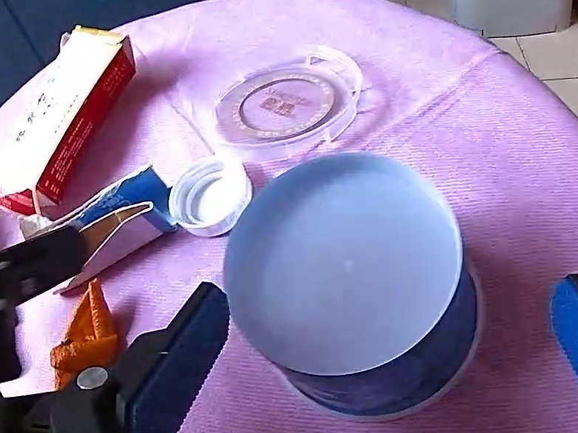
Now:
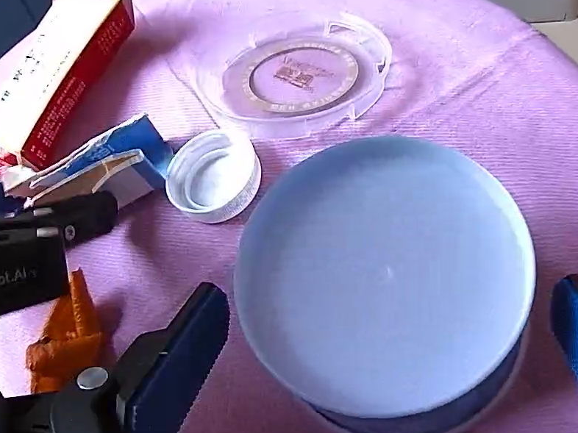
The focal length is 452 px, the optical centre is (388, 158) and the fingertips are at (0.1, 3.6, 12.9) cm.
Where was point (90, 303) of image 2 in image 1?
[106, 309]
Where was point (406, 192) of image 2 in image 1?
[360, 199]
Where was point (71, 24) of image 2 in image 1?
[78, 69]
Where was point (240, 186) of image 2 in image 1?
[234, 204]
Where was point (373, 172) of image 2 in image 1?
[333, 184]
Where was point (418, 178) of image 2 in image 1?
[372, 188]
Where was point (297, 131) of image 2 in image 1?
[281, 153]
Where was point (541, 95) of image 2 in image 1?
[499, 109]
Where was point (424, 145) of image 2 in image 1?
[376, 161]
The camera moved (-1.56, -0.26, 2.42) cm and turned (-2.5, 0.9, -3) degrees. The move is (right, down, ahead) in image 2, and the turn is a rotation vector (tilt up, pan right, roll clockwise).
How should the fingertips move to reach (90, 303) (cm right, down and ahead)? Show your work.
In image 1: (106, 309)
Lens distortion: large, but it has little effect on this depth
Corrected for the turn = (106, 309) rotated by (2.5, -0.9, 3) degrees = (93, 274)
Shift in y = 274 − 303 = -29 px
Pixels from centre = 274 − 158 = 116 px
Depth = (focal length × move down − pixels from centre × move ahead) / shift = (452 × (-0.26) − 116 × 2.42) / (-29) = (-117.52 − 280.72) / (-29) = -398.24 / (-29) = 13.7 cm
Right of the camera ≈ -11.2 cm
Down from the camera ≈ 5.5 cm
Offset = (right, down, depth) − fingertips = (-11.2, 5.5, 13.7) − (0.1, 3.6, 12.9) = (-11.3, 1.9, 0.8) cm
Between the fingers? no
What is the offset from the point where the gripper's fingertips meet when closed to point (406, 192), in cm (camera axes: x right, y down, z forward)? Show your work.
In image 1: (360, 199)
Lens distortion: small
Corrected for the turn = (360, 199) rotated by (2.5, -0.9, 3) degrees = (351, 178)
Shift in x = 351 − 406 = -55 px
Pixels from centre = 351 − 388 = -37 px
Depth = (focal length × move right − pixels from centre × move ahead) / shift = (452 × (-1.56) − (-37) × 2.42) / (-55) = (-705.12 − (-89.54)) / (-55) = -615.58 / (-55) = 11.2 cm
Right of the camera = (x − centre x) × depth / focal length = (406 − 388) × 11.2 / 452 = 0.4 cm
Down from the camera = (y − centre y) × depth / focal length = (192 − 158) × 11.2 / 452 = 0.8 cm
Offset = (right, down, depth) − fingertips = (0.4, 0.8, 11.2) − (0.1, 3.6, 12.9) = (0.3, -2.8, -1.7) cm
Between the fingers? no
